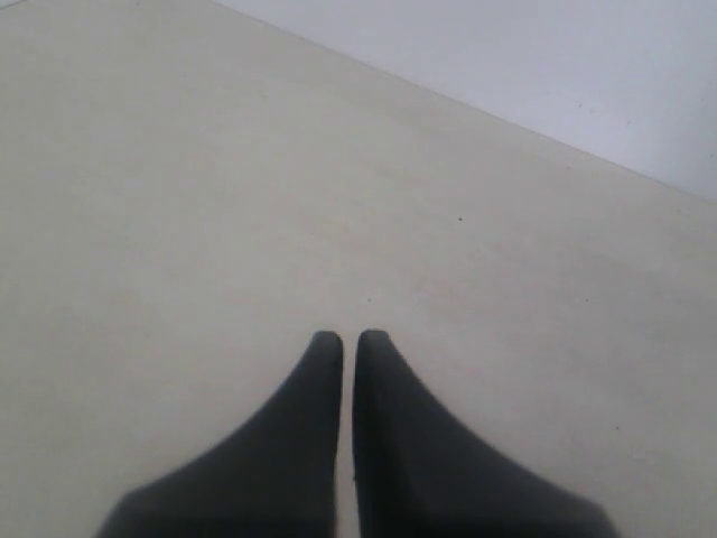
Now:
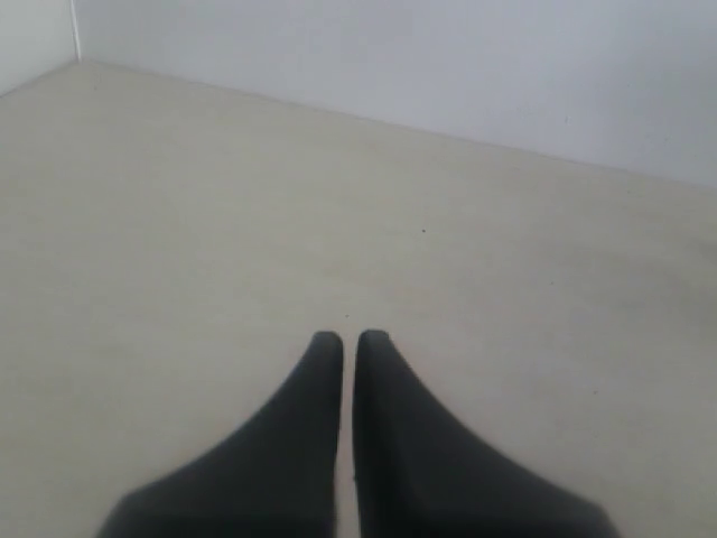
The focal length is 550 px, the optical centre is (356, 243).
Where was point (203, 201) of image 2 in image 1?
[235, 147]
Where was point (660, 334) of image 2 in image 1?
[694, 373]
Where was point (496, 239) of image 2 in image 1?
[536, 240]
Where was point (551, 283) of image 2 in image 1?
[588, 298]
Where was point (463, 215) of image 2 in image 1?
[504, 208]
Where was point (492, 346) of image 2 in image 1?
[517, 358]
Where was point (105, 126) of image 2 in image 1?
[143, 47]
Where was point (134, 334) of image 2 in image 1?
[146, 283]
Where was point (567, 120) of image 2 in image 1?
[630, 122]
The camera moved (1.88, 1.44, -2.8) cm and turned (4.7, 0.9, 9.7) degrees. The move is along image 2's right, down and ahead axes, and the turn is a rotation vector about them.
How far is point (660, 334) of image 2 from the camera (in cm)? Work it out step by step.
In image 1: (694, 373)
Lens distortion: small
Without the rotation = (694, 373) rotated by (-4.7, -0.9, -9.7) degrees = (709, 361)
Parallax in x = 709 - 660 = 49 px
Pixels from centre = 709 - 356 = 353 px
Depth = (focal length * move right - pixels from centre * move ahead) / parallax = (550 * 1.88 - 353 * (-2.8)) / 49 = (1034 - (-988.4)) / 49 = 2022.4 / 49 = 41.3 cm
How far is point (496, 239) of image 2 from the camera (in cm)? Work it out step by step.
In image 1: (536, 240)
Lens distortion: small
Without the rotation = (536, 240) rotated by (-4.7, -0.9, -9.7) degrees = (527, 255)
Parallax in x = 527 - 496 = 31 px
Pixels from centre = 527 - 356 = 171 px
Depth = (focal length * move right - pixels from centre * move ahead) / parallax = (550 * 1.88 - 171 * (-2.8)) / 31 = (1034 - (-478.8)) / 31 = 1512.8 / 31 = 48.8 cm
